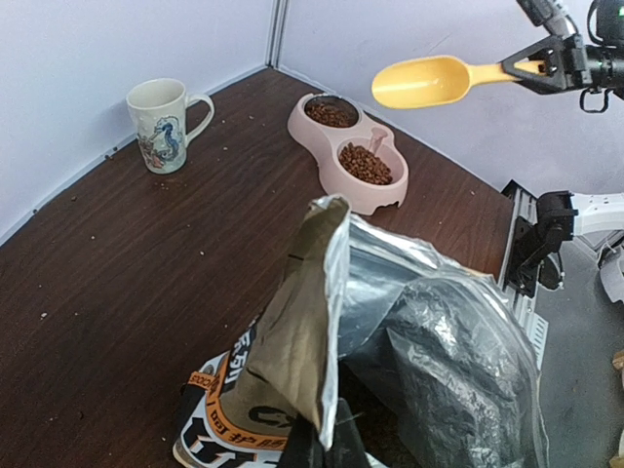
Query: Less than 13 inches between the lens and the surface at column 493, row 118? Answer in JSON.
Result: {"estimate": false}
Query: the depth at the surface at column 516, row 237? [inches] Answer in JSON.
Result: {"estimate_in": 22.9}
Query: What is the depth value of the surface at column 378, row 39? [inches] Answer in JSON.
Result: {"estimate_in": 25.4}
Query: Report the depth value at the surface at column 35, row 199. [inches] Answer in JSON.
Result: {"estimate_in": 16.4}
